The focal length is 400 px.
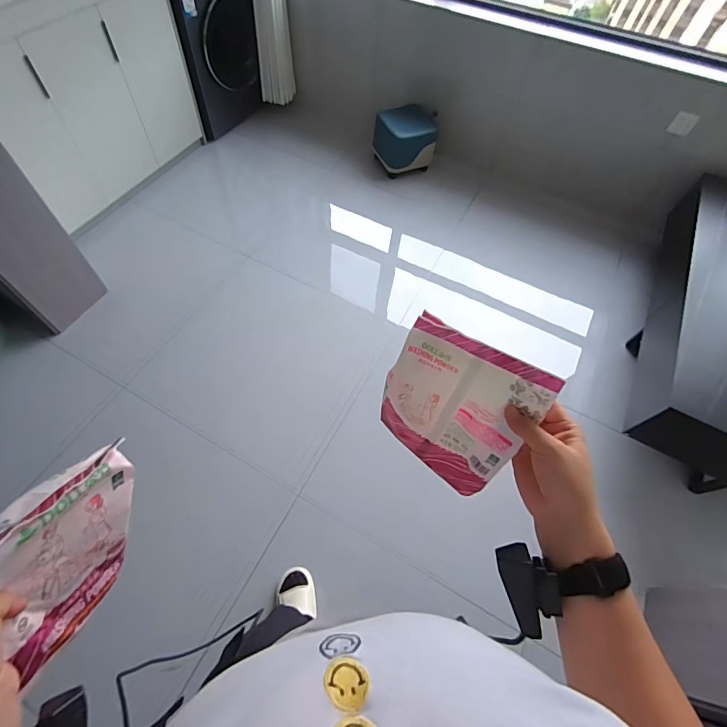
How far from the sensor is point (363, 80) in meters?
2.366

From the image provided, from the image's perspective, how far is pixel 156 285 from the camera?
2100 millimetres

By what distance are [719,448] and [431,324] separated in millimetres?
1542

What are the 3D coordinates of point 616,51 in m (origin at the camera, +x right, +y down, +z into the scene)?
(1.251, -1.550, 1.942)

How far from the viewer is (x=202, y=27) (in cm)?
193.2

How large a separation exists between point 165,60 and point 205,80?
0.320 m

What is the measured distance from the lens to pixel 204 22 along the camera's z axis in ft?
6.304

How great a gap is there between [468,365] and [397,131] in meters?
2.209

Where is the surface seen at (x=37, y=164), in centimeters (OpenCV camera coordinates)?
(-138.5, -84.5, 157.8)

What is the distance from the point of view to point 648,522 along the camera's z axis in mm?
1368

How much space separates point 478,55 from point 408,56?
39.4 centimetres

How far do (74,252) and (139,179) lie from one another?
2.701ft

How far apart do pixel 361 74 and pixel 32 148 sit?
1.813m

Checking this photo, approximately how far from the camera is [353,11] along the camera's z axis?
2.096 metres

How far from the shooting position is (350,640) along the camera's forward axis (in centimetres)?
24.7

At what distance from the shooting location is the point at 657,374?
4.788 ft

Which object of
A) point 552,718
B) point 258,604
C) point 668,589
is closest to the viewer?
point 552,718

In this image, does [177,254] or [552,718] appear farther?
[177,254]

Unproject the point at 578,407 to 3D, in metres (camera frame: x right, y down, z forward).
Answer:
(0.921, 0.184, 1.783)

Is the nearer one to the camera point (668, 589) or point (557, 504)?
point (557, 504)

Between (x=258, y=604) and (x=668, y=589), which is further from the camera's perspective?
(x=258, y=604)

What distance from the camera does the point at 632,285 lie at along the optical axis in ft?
7.097

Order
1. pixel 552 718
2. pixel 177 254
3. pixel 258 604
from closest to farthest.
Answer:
pixel 552 718 < pixel 258 604 < pixel 177 254
